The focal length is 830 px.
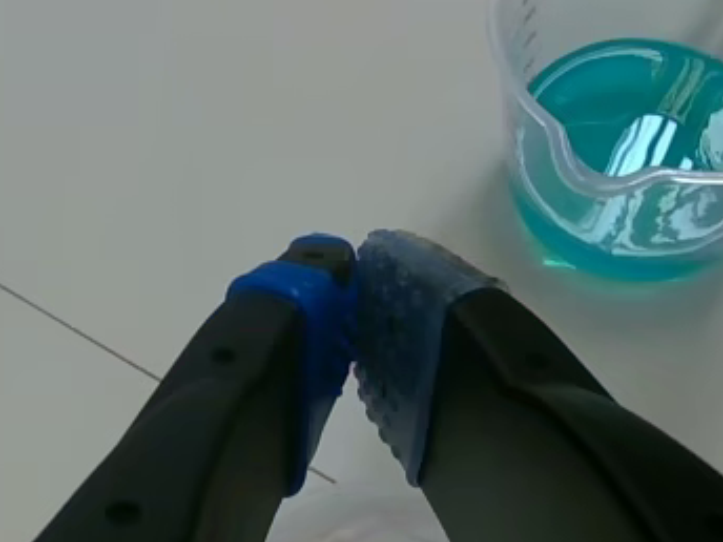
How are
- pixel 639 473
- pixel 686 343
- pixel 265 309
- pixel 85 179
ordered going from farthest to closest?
pixel 85 179 > pixel 686 343 > pixel 265 309 > pixel 639 473

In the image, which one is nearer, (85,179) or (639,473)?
(639,473)

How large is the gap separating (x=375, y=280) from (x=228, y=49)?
0.214 m

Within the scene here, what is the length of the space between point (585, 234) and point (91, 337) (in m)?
0.159

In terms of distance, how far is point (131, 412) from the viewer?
25.9 centimetres

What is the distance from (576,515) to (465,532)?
0.027m

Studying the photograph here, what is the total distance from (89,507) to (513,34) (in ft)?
0.663

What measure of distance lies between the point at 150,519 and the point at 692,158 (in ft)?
0.775

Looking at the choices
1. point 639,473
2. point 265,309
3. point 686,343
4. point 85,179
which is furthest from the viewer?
point 85,179

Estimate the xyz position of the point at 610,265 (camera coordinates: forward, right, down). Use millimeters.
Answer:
(250, 72, -2)

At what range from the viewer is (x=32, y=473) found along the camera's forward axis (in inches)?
9.98

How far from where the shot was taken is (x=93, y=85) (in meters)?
0.309

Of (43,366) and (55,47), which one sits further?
(55,47)

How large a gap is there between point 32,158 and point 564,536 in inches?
10.63

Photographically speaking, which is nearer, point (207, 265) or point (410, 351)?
point (410, 351)

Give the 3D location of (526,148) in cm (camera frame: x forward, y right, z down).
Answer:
(22.5, 4.4, -3.3)

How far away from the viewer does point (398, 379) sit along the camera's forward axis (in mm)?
117

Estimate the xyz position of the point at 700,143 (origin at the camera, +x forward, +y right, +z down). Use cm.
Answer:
(26.1, 10.3, -3.9)

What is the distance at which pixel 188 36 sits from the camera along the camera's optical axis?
31.4 cm

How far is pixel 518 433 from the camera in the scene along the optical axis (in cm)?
8.6

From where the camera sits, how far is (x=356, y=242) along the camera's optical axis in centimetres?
27.4

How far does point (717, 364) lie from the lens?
251 mm

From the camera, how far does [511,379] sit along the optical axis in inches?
3.46
